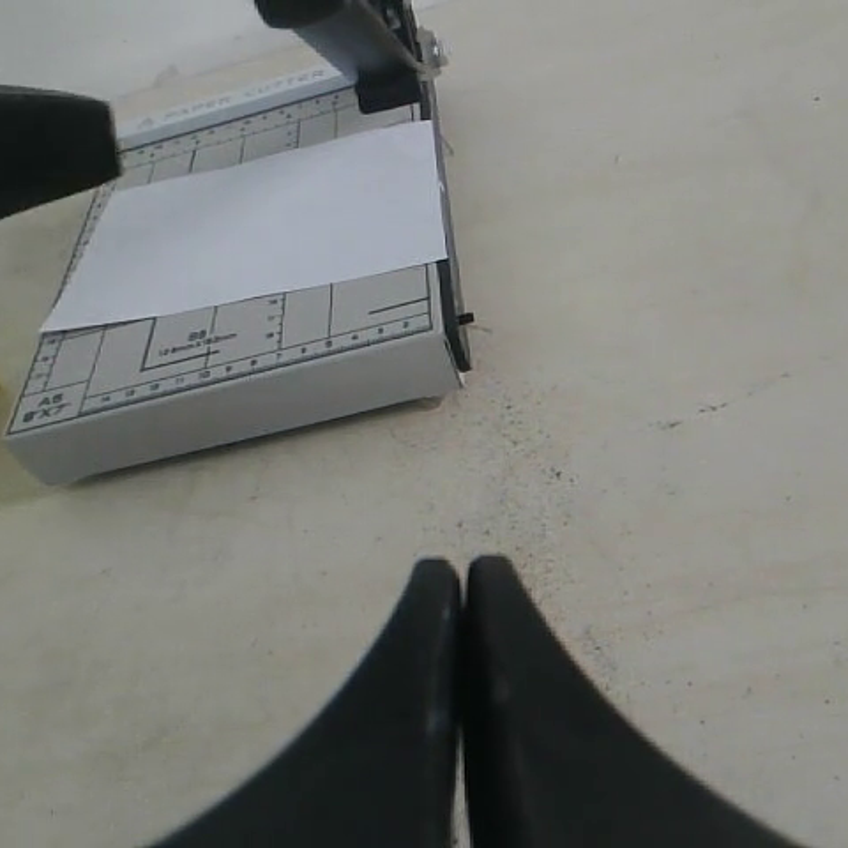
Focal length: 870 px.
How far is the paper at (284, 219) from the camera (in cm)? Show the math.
True span: about 17.4 cm
Endpoints: (79, 261), (438, 189)
Apparent span = sqrt((438 - 79)^2 + (261 - 189)^2) = 366 px
Distance = focal length * true span / apparent span = 870 * 17.4 / 366 = 41.4 cm
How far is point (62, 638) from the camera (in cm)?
31.5
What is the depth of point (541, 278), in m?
0.378
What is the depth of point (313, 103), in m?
0.460
